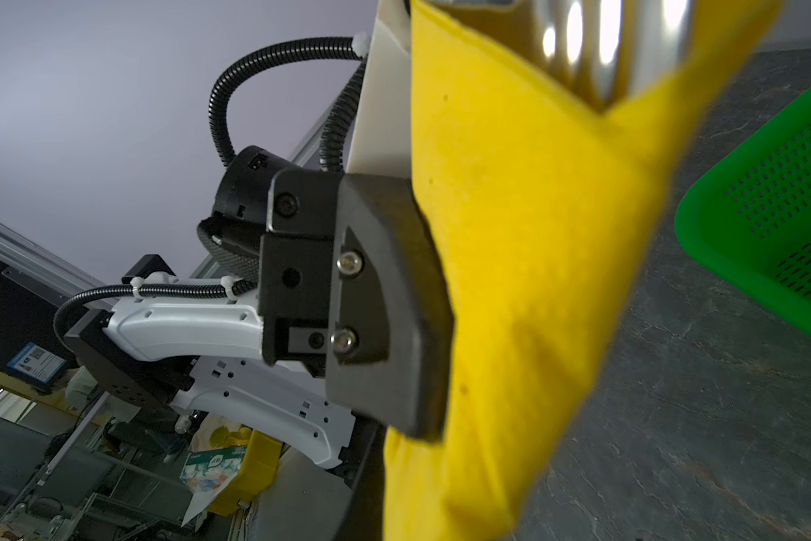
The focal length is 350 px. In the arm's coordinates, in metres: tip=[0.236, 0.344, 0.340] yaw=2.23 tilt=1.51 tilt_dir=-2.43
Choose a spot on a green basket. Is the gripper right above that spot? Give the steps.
Green basket: pixel (789, 219)
Spot straight below the gripper: (406, 440)
Gap right in the image: about 0.220 m
Gap up in the image: about 0.238 m
Image right, in the arm's axes = (cos(yaw), sin(yaw)) = (cos(2.23), sin(2.23)) = (-0.612, 0.790)
Image up, in the arm's axes = (-sin(yaw), cos(yaw)) = (-0.790, -0.612)
Move = gap right * image right + gap up * image up = 0.220 * (-0.612, 0.790) + 0.238 * (-0.790, -0.612) = (-0.323, 0.028) m
Target = tip + move = (0.236, 0.344) + (-0.323, 0.028) = (-0.087, 0.372) m
Distance to move = sqrt((-0.323)^2 + 0.028^2) = 0.324 m
Lined up (within 0.02 m)? 0.324 >= 0.02, so no
